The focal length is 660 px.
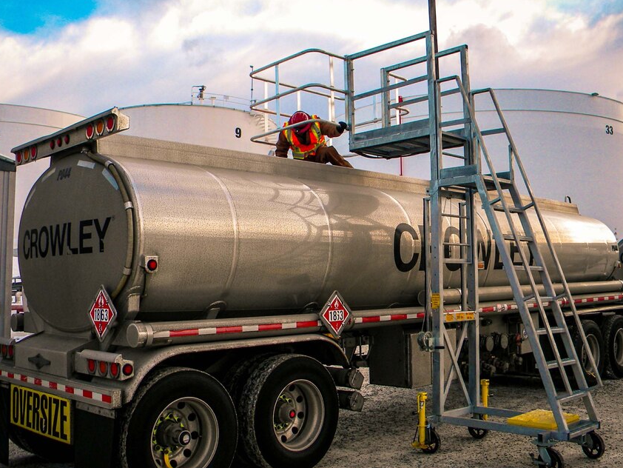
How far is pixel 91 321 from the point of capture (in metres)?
5.44

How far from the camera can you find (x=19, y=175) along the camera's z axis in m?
29.0

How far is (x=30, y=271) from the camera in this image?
6296mm

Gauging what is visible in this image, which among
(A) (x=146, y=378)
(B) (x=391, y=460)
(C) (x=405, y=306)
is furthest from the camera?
(C) (x=405, y=306)

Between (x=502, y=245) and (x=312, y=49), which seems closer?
(x=502, y=245)

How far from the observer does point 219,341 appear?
18.3 feet

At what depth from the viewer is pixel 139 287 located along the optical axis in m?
5.18

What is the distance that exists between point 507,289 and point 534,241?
2.48 metres

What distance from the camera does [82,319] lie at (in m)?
5.63

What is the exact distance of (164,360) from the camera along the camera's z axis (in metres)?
5.12

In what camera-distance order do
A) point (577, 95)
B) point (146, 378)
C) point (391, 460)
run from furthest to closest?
point (577, 95)
point (391, 460)
point (146, 378)

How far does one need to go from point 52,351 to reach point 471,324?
14.1ft

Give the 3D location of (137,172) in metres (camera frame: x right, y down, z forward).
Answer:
(-1.41, -0.49, 5.33)

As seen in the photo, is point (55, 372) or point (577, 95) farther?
point (577, 95)

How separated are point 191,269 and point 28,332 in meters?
2.23

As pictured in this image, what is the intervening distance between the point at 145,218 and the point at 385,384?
3.76 metres

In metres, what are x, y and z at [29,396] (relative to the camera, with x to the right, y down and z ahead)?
(-2.41, 1.38, 5.65)

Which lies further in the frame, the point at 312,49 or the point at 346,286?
the point at 312,49

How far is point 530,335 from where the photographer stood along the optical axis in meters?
6.17

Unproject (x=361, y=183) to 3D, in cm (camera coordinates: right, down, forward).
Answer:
(59, -59, 766)

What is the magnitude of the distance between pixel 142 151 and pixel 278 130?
194cm

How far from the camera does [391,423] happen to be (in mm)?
7900

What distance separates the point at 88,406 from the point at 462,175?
4.30 metres
